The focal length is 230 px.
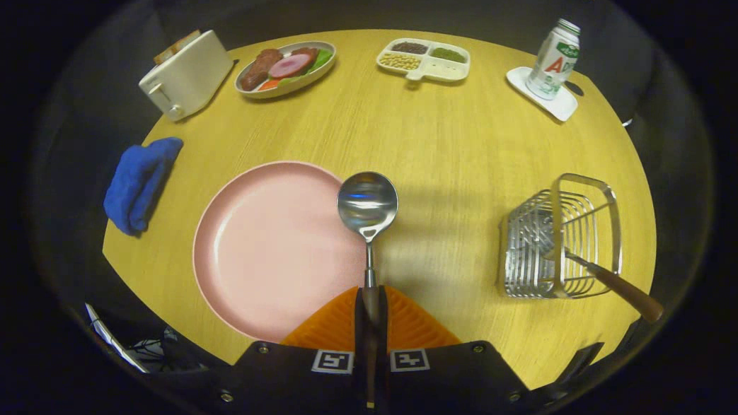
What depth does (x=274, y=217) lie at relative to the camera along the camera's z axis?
22.0 centimetres

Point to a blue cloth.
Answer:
(141, 184)

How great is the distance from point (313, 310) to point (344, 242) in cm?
7.9

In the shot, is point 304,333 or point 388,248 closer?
point 304,333

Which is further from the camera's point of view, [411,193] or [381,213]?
[411,193]

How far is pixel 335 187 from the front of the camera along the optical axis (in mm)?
214

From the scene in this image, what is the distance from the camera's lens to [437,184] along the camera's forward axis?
227 millimetres

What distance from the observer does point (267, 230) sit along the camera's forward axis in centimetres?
21.5

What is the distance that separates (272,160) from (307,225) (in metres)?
0.11

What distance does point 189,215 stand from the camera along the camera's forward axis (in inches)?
9.15

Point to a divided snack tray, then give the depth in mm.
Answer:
[425,60], 296 mm

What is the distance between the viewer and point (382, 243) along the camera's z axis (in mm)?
206

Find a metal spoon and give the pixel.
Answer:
(368, 204)

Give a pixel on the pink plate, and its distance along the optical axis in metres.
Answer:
[268,247], 0.209 metres

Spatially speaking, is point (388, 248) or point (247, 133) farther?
point (247, 133)

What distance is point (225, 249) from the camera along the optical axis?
0.21 metres

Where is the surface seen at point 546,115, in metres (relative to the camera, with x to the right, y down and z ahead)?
(0.287, -0.166, 0.252)

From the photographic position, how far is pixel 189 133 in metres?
0.30

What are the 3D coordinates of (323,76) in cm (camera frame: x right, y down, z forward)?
(-8.0, -25.5, 32.4)

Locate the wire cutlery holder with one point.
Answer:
[560, 240]

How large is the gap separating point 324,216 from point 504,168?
0.688ft

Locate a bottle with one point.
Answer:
(554, 60)

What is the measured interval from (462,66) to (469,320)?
1.354 feet
